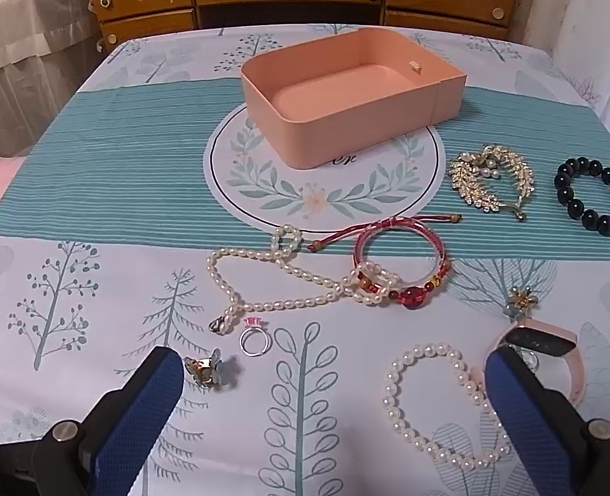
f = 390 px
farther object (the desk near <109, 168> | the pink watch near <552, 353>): the desk
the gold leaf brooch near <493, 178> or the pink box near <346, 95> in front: the gold leaf brooch
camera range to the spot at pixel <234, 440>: 185 mm
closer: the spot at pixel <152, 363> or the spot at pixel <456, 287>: the spot at pixel <152, 363>
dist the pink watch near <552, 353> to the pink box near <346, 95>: 295 mm
